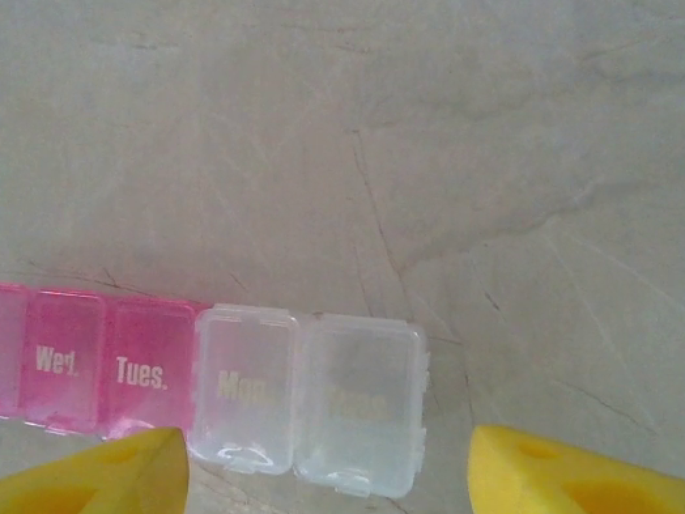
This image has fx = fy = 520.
> How far back from the lens is the surface at column 335, row 356? Use a full sentence.
The surface at column 335, row 356 has a depth from the camera of 12.2 centimetres.
> Given the surface at column 254, row 379 and the surface at column 234, row 75, return the one closer to the camera. Use a full sentence.
Measured from the camera, the closer of the surface at column 254, row 379 and the surface at column 234, row 75 is the surface at column 254, row 379.
> the depth at the surface at column 535, row 209? Use a full sentence.
Seen from the camera, the surface at column 535, row 209 lies at a depth of 13.4 centimetres.
> Of the surface at column 486, row 498 and the surface at column 292, row 376, which lies nearer to the camera? Use a full sentence.
When the surface at column 486, row 498 and the surface at column 292, row 376 are compared by distance to the camera, the closer is the surface at column 486, row 498.
> what depth is the surface at column 652, row 249 at
Use a full sentence.
In camera coordinates, the surface at column 652, row 249 has a depth of 12.7 centimetres.
> need distance the surface at column 652, row 249 to the surface at column 335, row 356
Use a full sentence.
The distance from the surface at column 652, row 249 to the surface at column 335, row 356 is 8.1 centimetres.
